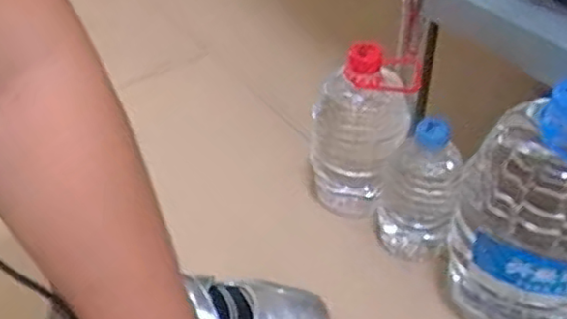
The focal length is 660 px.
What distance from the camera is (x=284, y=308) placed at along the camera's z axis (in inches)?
23.76

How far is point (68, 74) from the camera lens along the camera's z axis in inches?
10.66

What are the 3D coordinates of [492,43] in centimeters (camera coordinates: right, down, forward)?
(19.4, -10.9, 62.7)

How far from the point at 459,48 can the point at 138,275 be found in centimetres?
45.1

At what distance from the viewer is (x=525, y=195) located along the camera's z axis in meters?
0.62

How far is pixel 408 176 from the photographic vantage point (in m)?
0.69

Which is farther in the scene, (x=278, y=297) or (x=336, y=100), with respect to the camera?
(x=336, y=100)

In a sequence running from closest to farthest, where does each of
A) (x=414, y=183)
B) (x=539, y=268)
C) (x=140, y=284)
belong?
1. (x=140, y=284)
2. (x=539, y=268)
3. (x=414, y=183)

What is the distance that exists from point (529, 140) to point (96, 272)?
1.405ft

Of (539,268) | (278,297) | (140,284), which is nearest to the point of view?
(140,284)

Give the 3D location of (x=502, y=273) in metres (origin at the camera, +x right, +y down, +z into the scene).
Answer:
(0.185, 0.096, 0.567)

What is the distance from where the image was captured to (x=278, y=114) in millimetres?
892

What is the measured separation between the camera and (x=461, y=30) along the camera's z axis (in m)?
0.65

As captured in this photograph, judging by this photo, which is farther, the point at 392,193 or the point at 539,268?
the point at 392,193

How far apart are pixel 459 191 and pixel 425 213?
0.04 meters

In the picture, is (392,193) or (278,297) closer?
(278,297)

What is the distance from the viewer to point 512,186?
0.63 m

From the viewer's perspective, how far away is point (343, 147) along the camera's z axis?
71.4 cm

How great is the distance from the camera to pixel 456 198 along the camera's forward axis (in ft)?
2.16

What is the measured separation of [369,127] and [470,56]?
0.12 metres

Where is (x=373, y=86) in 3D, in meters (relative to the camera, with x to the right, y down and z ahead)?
(0.089, -0.073, 0.659)

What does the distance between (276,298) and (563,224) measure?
0.901 ft

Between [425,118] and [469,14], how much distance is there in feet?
0.35
